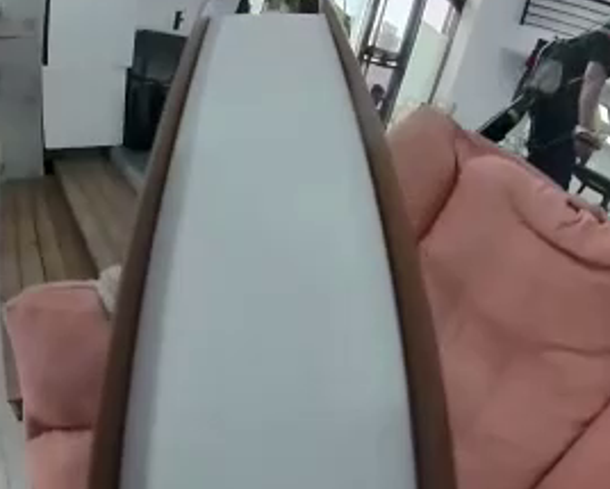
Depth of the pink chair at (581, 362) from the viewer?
The z-distance from the camera to the pink chair at (581, 362) is 15 in.
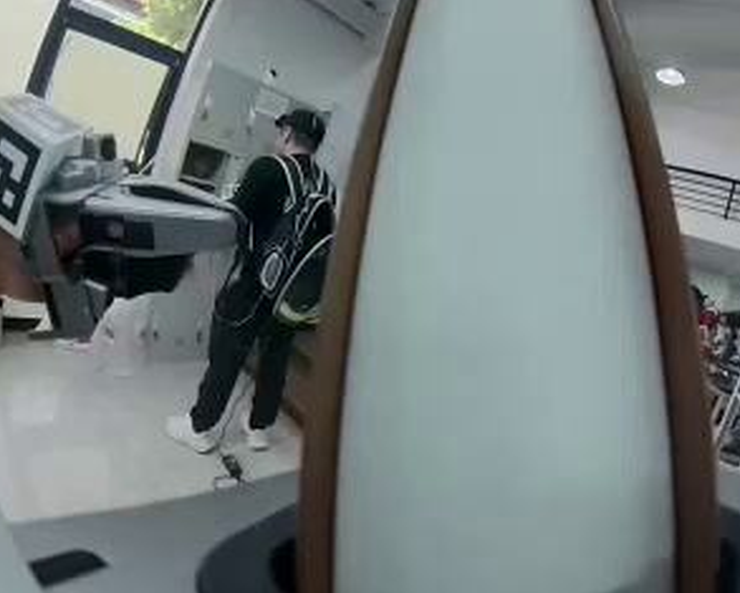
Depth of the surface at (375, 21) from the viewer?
The z-distance from the camera to the surface at (375, 21) is 115 in.
